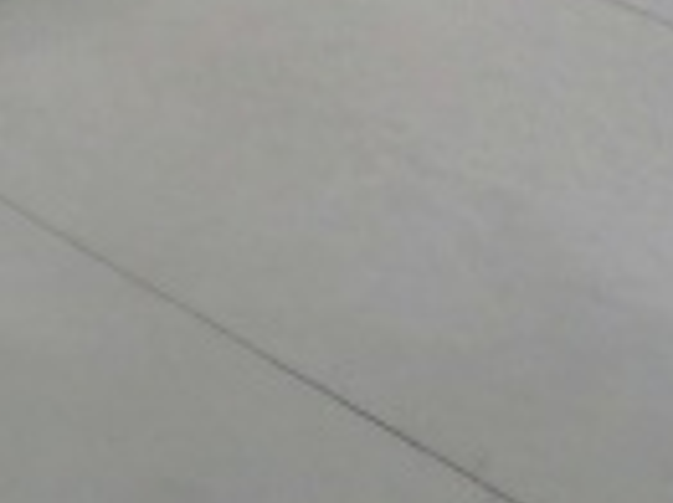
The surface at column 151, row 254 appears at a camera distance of 17.5cm.
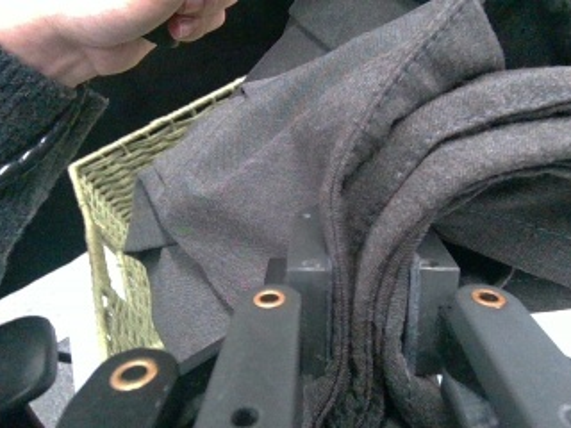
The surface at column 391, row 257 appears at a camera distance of 7.3cm.
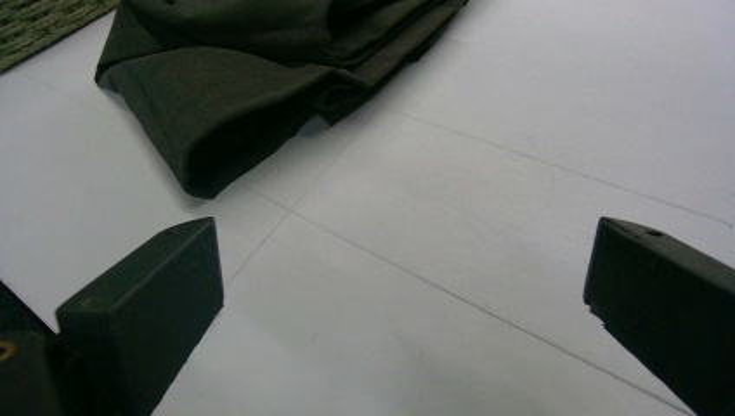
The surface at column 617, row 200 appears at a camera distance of 18.7cm.
